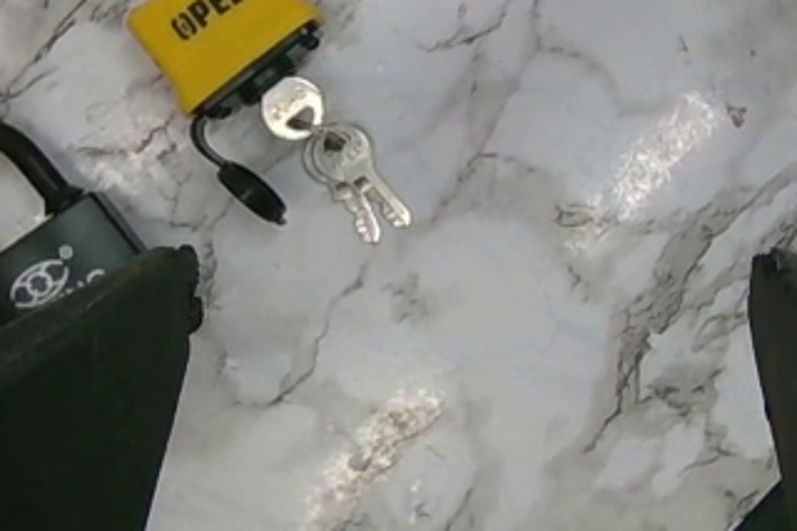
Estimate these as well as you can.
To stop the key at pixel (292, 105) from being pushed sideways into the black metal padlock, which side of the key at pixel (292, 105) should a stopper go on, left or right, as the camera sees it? left
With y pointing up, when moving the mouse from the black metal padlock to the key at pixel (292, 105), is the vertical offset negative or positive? positive
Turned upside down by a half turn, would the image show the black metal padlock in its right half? yes
